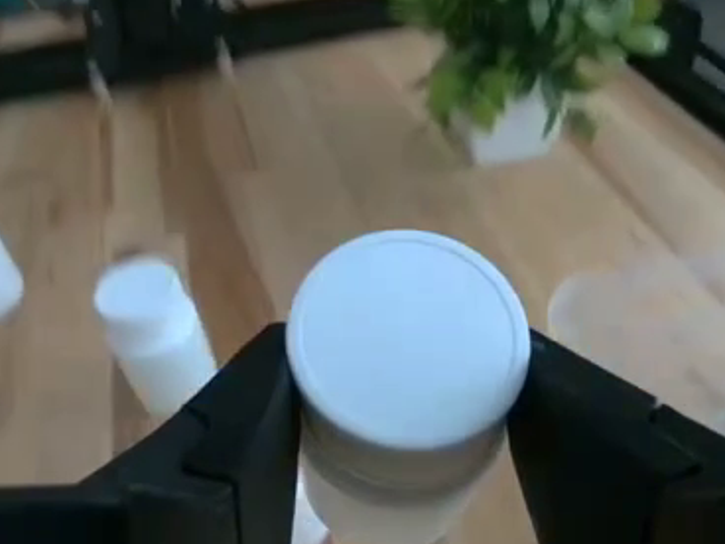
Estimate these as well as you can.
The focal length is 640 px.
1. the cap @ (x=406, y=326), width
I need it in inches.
1.3 in
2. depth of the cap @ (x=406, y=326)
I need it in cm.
8.4 cm
